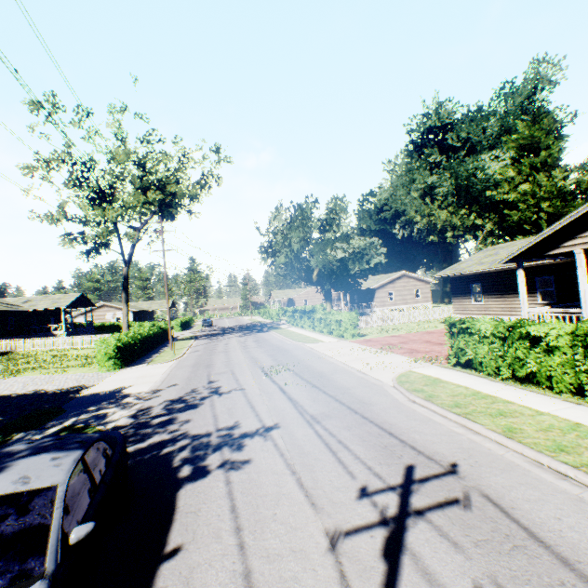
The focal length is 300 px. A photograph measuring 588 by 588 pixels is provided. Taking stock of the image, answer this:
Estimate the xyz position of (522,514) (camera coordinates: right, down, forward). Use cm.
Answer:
(342, 329, 446)

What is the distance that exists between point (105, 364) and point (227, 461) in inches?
626

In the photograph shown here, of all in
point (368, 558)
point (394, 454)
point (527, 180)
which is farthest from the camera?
point (527, 180)

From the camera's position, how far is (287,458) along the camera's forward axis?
665cm

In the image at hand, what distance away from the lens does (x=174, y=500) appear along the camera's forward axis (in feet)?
18.2

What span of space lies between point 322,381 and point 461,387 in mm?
5056

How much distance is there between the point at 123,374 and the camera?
703 inches

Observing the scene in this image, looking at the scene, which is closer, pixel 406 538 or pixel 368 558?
pixel 368 558

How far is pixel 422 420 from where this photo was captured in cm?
798

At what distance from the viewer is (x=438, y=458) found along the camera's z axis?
6.12 meters

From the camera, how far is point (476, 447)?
6384mm

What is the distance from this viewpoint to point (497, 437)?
653cm

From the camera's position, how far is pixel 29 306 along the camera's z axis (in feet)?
139

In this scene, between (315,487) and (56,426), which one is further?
(56,426)

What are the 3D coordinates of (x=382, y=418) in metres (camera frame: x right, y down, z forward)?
(2.48, 3.47, 8.31)

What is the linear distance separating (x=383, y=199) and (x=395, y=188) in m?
3.29

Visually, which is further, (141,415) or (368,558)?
(141,415)

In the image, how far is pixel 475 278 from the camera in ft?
74.6

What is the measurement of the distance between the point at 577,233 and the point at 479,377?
718 cm

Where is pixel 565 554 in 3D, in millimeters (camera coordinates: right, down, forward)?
(3402, 3275, 3744)

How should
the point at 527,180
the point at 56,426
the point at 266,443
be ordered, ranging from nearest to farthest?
the point at 266,443, the point at 56,426, the point at 527,180

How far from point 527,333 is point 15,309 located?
52.2 meters

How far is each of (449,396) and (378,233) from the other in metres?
64.5
